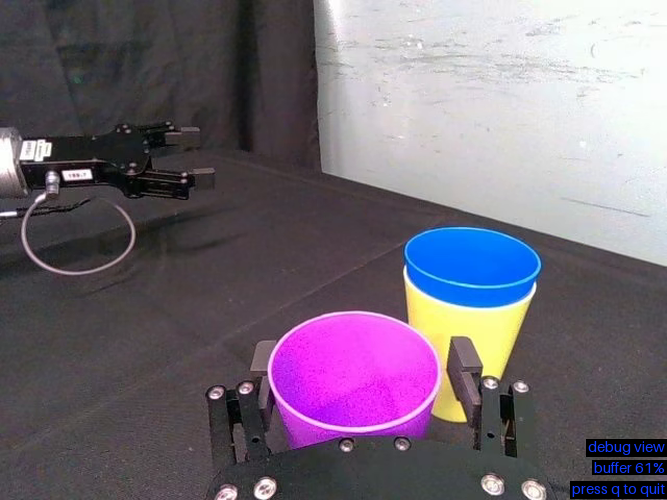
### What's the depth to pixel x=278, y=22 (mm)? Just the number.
820

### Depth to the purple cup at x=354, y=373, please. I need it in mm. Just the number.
195

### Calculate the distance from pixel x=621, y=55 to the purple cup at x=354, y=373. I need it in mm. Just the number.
603

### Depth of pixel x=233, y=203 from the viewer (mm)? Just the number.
551

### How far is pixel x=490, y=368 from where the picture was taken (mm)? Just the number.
201

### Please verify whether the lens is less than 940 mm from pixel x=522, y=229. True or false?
True.

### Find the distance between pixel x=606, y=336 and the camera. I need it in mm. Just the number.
283

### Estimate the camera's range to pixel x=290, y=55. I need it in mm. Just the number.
843

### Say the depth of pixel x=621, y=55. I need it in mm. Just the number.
543

